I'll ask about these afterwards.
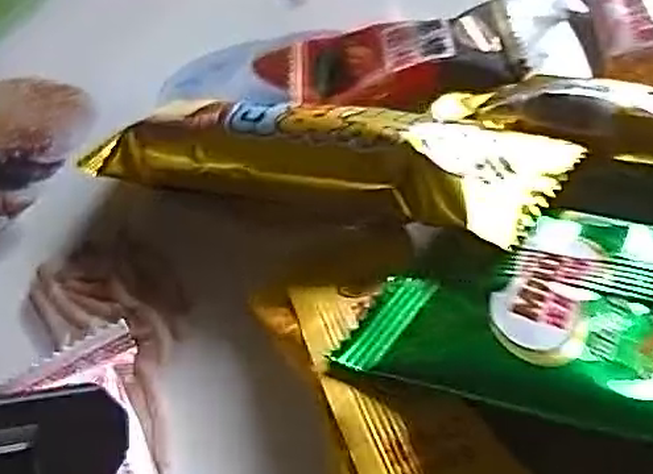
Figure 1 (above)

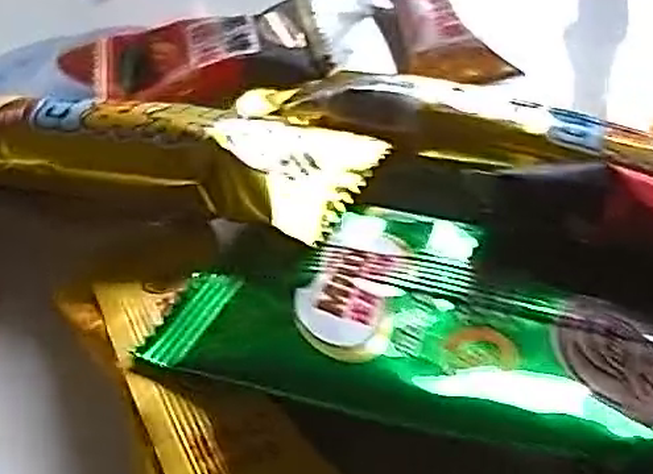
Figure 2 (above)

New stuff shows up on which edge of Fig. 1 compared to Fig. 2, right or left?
left
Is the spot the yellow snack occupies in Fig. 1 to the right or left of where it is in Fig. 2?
right
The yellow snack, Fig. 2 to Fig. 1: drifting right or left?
right
